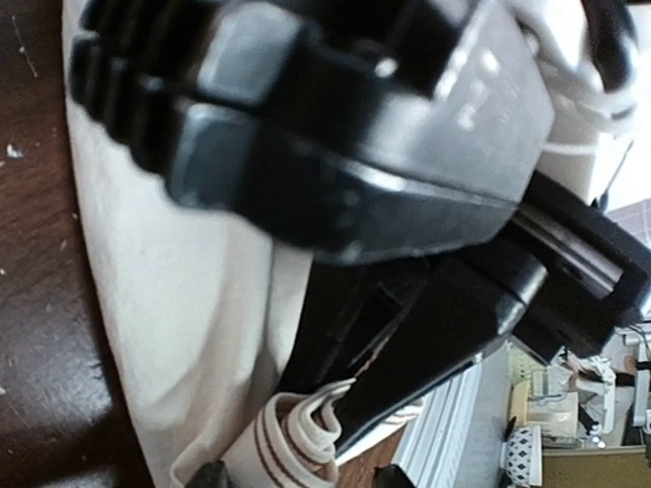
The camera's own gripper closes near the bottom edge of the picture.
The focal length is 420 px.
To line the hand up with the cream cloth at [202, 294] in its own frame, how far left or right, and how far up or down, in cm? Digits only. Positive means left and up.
(2.7, 3.5)
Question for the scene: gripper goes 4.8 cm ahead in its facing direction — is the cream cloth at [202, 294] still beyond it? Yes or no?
No
